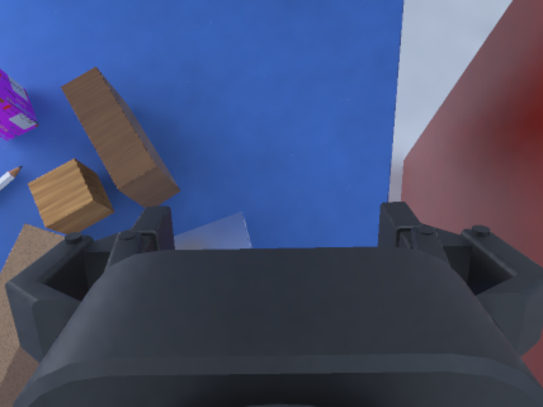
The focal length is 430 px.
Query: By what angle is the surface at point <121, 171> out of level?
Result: About 0°
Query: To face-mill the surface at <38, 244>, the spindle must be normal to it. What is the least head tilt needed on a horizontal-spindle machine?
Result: About 90°
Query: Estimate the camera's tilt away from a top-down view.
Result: About 14°
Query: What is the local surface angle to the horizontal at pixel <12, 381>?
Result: About 90°
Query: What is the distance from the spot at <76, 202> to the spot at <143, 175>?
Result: About 0.081 meters
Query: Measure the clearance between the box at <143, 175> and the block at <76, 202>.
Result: About 0.028 meters
